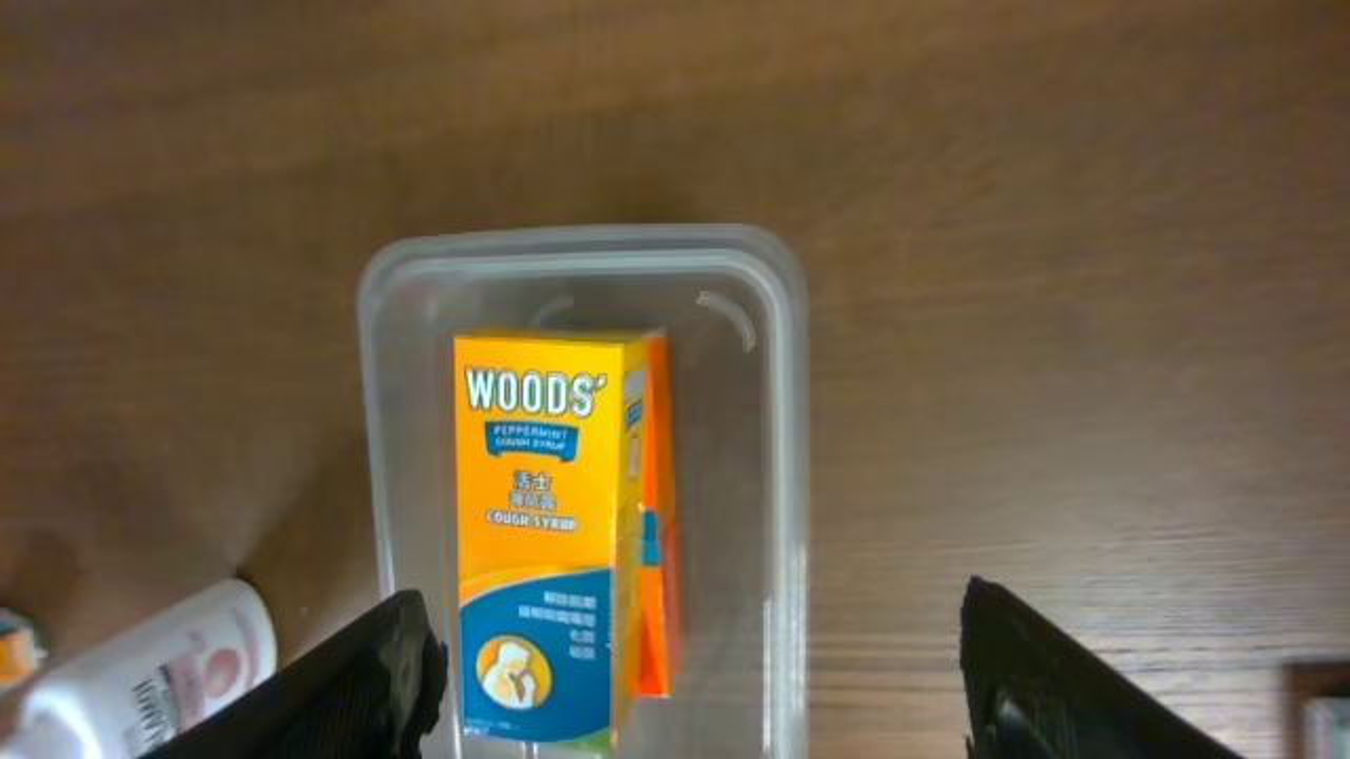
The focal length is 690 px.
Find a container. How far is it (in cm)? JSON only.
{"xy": [513, 273], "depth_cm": 20.3}
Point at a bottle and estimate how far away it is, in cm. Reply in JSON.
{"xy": [142, 686], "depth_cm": 27.3}
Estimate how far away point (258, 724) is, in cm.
6.2
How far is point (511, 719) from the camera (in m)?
0.233
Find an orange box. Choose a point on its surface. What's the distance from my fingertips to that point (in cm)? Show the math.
Where the fingertips would meet: at (667, 628), depth ~ 9.5 cm
Orange box: at (663, 620), depth ~ 26.1 cm
Ahead = object depth - fingertip depth = 26.1 - 9.5 = 16.6 cm
Right of the fingertips ~ -0.2 cm
Down from the fingertips ~ 5.8 cm
Straight-line distance = sqrt(ahead**2 + right**2 + down**2) = sqrt(16.6**2 + (-0.2)**2 + 5.8**2) = 17.6 cm
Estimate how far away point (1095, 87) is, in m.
0.259
